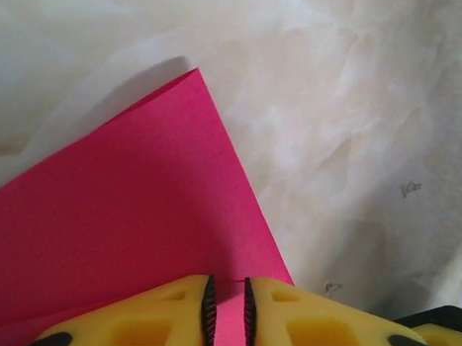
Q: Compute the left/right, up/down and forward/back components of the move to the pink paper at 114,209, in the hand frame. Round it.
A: 2 cm left, 3 cm up and 1 cm back in the gripper frame.
